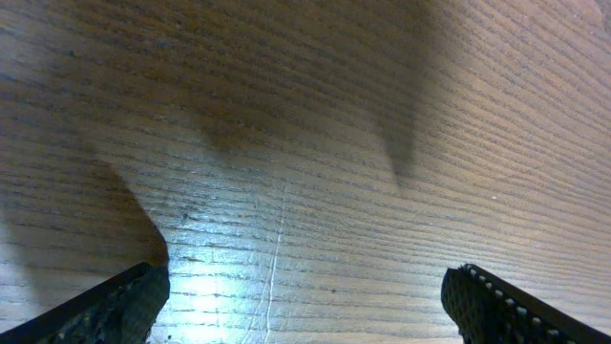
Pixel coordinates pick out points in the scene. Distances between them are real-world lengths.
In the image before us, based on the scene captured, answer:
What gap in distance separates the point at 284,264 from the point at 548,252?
165 mm

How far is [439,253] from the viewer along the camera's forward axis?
146 millimetres

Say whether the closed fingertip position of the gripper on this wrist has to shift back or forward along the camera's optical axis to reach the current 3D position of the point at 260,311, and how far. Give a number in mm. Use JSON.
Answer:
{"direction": "forward", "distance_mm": 25}

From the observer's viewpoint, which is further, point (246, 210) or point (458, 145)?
point (458, 145)

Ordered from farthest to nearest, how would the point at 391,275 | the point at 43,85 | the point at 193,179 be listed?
the point at 391,275 > the point at 193,179 > the point at 43,85

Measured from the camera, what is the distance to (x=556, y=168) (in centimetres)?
15.6

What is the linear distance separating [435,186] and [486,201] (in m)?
0.034

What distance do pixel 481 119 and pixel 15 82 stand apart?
5.95 inches

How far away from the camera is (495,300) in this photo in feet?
0.253

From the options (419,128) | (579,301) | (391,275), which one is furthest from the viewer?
(579,301)

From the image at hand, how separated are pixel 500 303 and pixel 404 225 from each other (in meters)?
0.058

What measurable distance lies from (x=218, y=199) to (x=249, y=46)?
0.047 metres

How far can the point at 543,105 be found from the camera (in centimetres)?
13.8

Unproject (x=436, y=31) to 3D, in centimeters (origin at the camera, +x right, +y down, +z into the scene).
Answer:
(4.5, -4.9, 10.7)

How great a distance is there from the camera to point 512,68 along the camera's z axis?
0.407 feet

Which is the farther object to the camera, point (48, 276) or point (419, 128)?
point (419, 128)

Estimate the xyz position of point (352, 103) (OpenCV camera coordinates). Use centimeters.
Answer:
(1.5, -2.3, 10.5)

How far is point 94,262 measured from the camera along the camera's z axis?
0.092 meters

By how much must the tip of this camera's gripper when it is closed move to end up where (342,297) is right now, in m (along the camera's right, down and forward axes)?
(0.016, 0.020, 0.039)

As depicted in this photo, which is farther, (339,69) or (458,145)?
(458,145)

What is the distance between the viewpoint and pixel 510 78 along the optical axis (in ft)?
0.411

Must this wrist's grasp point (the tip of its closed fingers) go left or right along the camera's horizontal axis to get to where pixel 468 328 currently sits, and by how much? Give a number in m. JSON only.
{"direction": "right", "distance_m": 0.048}

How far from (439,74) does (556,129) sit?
7.9cm

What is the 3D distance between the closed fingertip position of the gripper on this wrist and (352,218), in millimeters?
35

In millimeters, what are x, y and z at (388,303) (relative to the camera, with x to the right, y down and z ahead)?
(38, 62, 145)

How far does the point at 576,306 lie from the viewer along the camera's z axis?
21.8 cm

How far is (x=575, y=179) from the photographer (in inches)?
6.51
